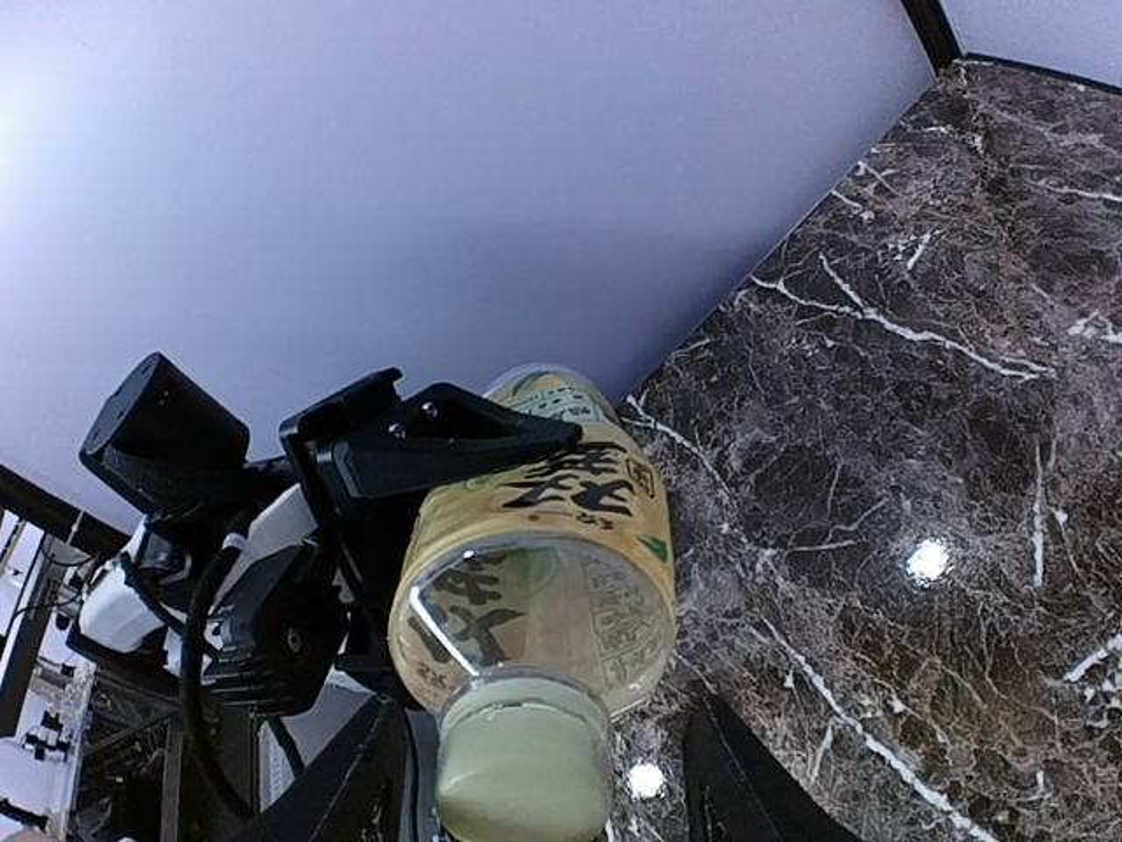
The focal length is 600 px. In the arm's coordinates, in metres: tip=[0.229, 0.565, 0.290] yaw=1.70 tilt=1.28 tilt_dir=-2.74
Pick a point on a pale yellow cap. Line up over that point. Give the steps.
Pale yellow cap: pixel (523, 776)
Going straight down, the gripper lands at: (547, 727)
Error right in the image ~ 0.004 m
Error up in the image ~ -0.010 m
Image right, in the arm's axes = (cos(yaw), sin(yaw)) = (cos(1.70), sin(1.70)) = (-0.129, 0.992)
Image up, in the arm's axes = (-sin(yaw), cos(yaw)) = (-0.992, -0.129)
Move = error right * image right + error up * image up = 0.004 * (-0.129, 0.992) + (-0.010) * (-0.992, -0.129) = (0.009, 0.005) m
Goal = tip + move = (0.229, 0.565) + (0.009, 0.005) = (0.238, 0.570) m
Length of the move = sqrt(0.009**2 + 0.005**2) = 0.010 m
Lined up already (within 0.02 m)? 0.010 < 0.02, so yes
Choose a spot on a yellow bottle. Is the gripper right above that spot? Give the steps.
Yellow bottle: pixel (532, 618)
Going straight down, the gripper lands at: (547, 727)
Error right in the image ~ -0.009 m
Error up in the image ~ 0.025 m
Image right, in the arm's axes = (cos(yaw), sin(yaw)) = (cos(1.70), sin(1.70)) = (-0.129, 0.992)
Image up, in the arm's axes = (-sin(yaw), cos(yaw)) = (-0.992, -0.129)
Move = error right * image right + error up * image up = -0.009 * (-0.129, 0.992) + 0.025 * (-0.992, -0.129) = (-0.024, -0.012) m
Goal = tip + move = (0.229, 0.565) + (-0.024, -0.012) = (0.205, 0.553) m
Length of the move = sqrt((-0.024)**2 + (-0.012)**2) = 0.027 m
Lined up (within 0.02 m)? 0.027 >= 0.02, so no
